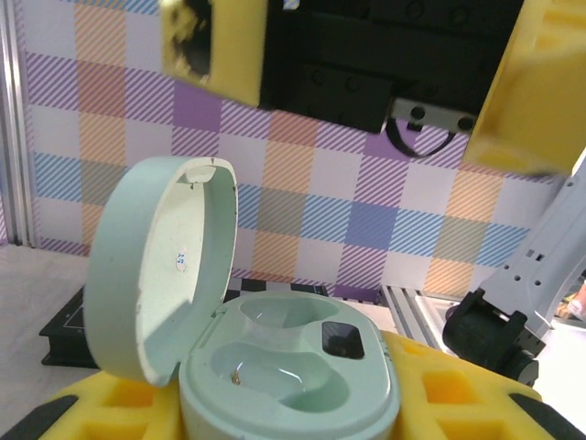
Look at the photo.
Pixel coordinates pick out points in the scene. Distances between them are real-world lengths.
how far point (330, 164) from point (537, 230)
Reply in plain English. Answer: The direct distance between point (330, 164) and point (537, 230) works out to 14.2 inches.
how far point (342, 257) from point (515, 330)
Reply in plain English. Answer: The direct distance between point (342, 257) and point (515, 330) works out to 15.3 inches.
how far point (231, 192) from point (542, 307)
Reply in plain English. Answer: The direct distance between point (231, 192) and point (542, 307) works out to 15.0 inches.
Tell me the distance from the viewpoint to point (231, 192). Reply in plain English. Answer: Point (231, 192) sits 3.7 inches from the camera.
